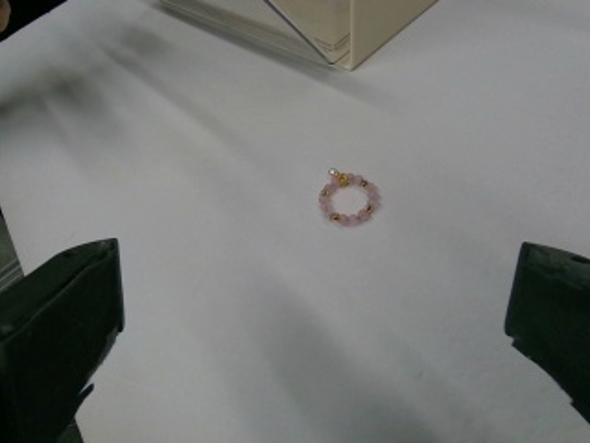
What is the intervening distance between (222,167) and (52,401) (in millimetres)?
170

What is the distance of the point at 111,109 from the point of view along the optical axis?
0.295m

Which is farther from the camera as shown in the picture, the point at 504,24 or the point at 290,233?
the point at 504,24

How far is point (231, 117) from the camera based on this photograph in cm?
24.8

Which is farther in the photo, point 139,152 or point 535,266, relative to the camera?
point 139,152

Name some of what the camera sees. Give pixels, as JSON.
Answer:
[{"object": "bracelet", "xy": [349, 200]}]

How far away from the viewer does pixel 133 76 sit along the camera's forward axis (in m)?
0.314

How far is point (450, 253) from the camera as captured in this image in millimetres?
158

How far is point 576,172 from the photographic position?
0.164 metres

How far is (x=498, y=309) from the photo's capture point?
14.2 cm

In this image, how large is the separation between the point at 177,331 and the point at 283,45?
0.200 m

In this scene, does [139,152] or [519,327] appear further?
[139,152]

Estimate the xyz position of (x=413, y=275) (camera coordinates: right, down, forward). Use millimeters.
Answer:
(45, 21, 157)

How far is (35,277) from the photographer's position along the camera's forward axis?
71 millimetres

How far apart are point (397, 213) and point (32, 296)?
0.142 metres

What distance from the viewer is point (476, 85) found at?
20.6cm

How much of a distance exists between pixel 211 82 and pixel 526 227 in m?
0.214

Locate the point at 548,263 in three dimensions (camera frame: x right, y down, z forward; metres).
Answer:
(0.046, 0.008, 0.075)
